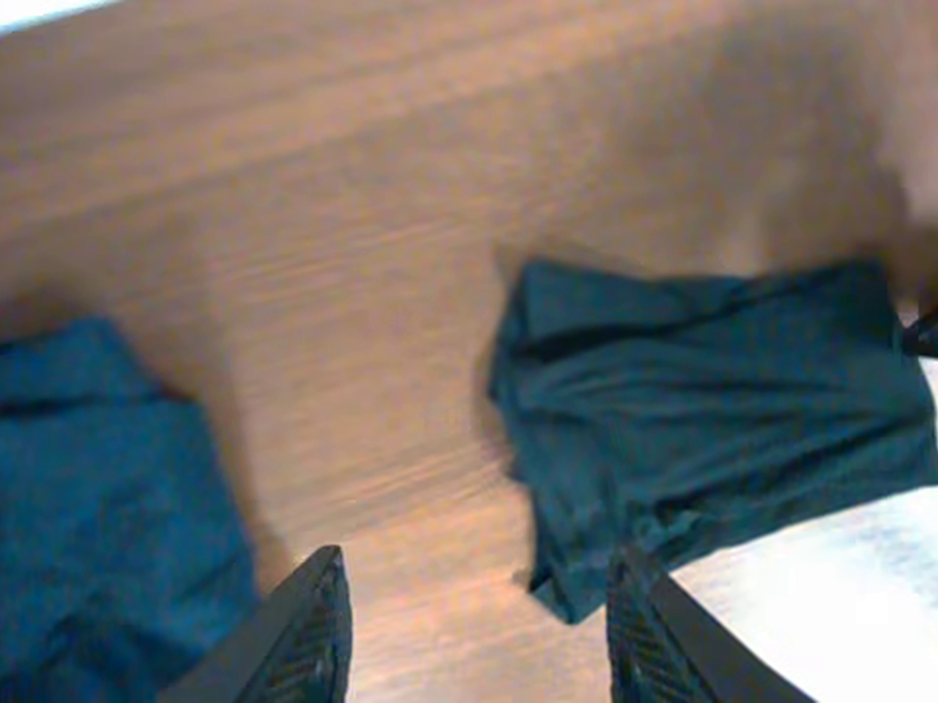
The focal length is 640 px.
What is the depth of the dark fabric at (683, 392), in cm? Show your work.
Real size ≈ 28.0 cm
Edge pixels: (516, 456), (893, 314)
Size in pixels = √((893 − 516)² + (456 − 314)²) = 403 px
Depth = focal length × real size / size in pixels = 640 × 28.0 / 403 = 44.5 cm
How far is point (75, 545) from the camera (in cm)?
40.4
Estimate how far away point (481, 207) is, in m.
0.450
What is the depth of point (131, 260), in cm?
45.1
